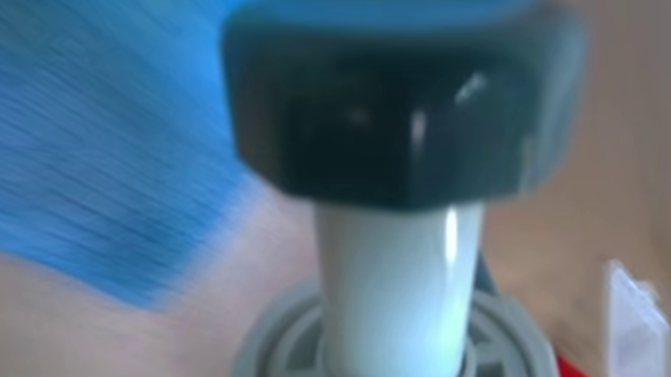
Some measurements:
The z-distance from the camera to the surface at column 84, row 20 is 18 centimeters.
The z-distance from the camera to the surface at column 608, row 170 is 33 centimeters.
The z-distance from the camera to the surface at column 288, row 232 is 24 centimeters.
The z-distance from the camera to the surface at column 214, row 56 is 20 centimeters.
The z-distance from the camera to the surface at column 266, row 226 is 24 centimeters.
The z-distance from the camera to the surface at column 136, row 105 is 20 centimeters.
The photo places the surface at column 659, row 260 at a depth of 39 centimeters.
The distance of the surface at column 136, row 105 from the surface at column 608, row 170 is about 29 centimeters.
